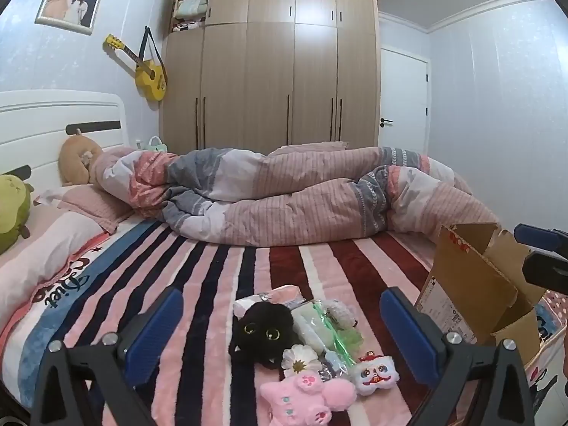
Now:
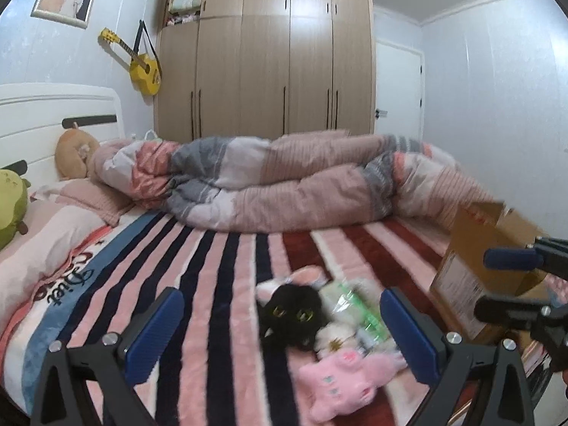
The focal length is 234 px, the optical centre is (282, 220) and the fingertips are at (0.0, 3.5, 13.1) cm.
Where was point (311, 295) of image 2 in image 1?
[285, 314]
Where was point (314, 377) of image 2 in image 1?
[273, 395]
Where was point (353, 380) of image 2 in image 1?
[309, 403]
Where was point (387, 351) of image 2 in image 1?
[353, 376]
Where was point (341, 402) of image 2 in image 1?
[296, 422]
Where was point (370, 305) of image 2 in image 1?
[342, 328]
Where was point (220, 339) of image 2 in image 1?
[196, 350]
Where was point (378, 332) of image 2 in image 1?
[347, 355]
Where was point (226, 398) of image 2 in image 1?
[195, 405]
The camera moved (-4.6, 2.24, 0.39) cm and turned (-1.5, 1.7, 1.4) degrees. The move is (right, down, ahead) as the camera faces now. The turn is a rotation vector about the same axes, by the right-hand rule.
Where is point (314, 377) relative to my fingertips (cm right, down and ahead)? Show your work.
In image 1: (273, 395)
Lens distortion: too large to triangulate
Depth ≈ 20.7 cm
Right of the camera ≈ 3.4 cm
Down from the camera ≈ 16.8 cm
From the fingertips = (right, down, depth) - fingertips = (3.4, 16.8, 20.7) - (0.0, 3.5, 13.1) = (3.4, 13.3, 7.6) cm
Between the fingers? no
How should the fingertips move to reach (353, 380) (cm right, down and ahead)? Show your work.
In image 1: (309, 403)
Lens distortion: too large to triangulate
Depth ≈ 19.4 cm
Right of the camera ≈ 7.4 cm
Down from the camera ≈ 16.7 cm
From the fingertips = (right, down, depth) - fingertips = (7.4, 16.7, 19.4) - (0.0, 3.5, 13.1) = (7.4, 13.2, 6.3) cm
Between the fingers? no
